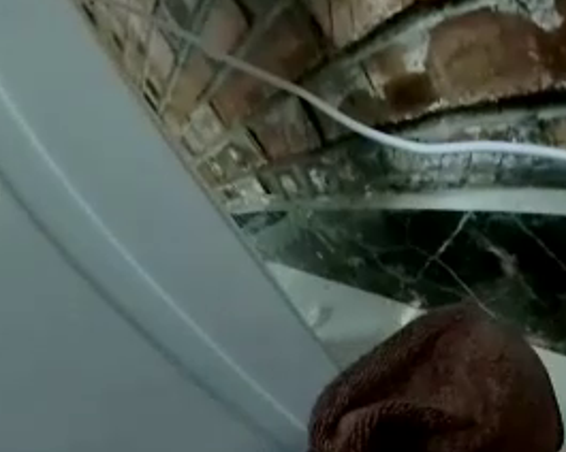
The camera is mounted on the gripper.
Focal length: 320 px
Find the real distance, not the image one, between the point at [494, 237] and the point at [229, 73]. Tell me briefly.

Straight line: 29.5 cm.

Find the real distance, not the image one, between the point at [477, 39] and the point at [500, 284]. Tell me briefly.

Straight line: 15.0 cm.

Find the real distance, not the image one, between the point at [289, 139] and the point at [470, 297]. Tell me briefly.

Straight line: 22.7 cm.

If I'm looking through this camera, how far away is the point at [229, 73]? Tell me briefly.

Roughly 33.6 cm.

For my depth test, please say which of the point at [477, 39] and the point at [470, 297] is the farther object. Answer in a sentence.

The more distant is the point at [470, 297].

